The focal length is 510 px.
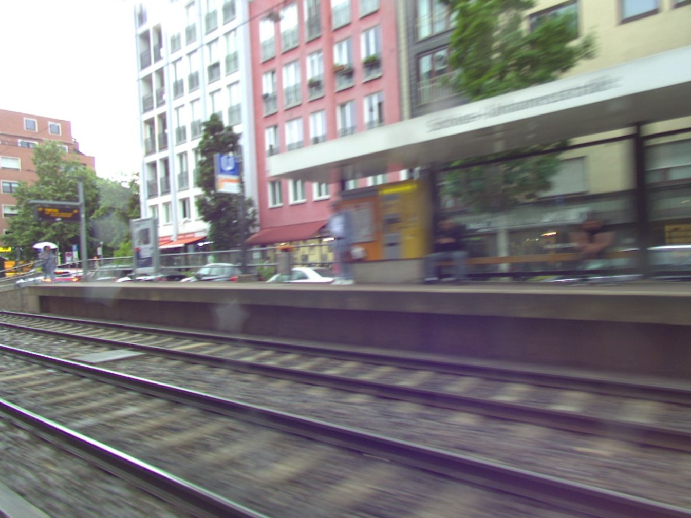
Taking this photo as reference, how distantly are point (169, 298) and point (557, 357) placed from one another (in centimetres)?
899

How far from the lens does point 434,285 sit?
317 inches

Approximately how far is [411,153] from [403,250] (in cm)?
189

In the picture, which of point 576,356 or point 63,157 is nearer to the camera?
point 576,356

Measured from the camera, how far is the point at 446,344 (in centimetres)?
867

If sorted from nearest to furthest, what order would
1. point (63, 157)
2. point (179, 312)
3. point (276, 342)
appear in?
point (276, 342), point (179, 312), point (63, 157)

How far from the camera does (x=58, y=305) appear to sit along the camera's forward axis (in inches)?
735

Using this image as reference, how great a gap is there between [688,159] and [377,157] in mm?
12061

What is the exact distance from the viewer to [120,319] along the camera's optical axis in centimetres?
1510

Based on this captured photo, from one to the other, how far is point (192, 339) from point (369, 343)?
12.3 feet

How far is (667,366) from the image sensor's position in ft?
22.3

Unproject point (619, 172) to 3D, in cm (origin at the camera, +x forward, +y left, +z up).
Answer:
(1782, -916, 280)

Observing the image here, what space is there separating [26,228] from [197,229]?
88.8 feet

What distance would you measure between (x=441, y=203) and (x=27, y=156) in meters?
64.2

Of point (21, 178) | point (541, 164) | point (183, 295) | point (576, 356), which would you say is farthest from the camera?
point (21, 178)

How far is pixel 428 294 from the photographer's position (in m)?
8.07

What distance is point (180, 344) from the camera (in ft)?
32.1

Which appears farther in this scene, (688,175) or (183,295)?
(688,175)

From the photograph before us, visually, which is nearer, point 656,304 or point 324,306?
point 656,304

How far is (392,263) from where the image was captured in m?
10.9

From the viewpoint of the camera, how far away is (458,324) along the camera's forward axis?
8.53 metres

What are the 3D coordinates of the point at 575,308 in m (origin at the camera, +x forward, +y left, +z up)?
(6.79, -2.96, -0.62)

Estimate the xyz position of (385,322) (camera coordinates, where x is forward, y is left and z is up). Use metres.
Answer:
(9.41, -0.72, -1.14)
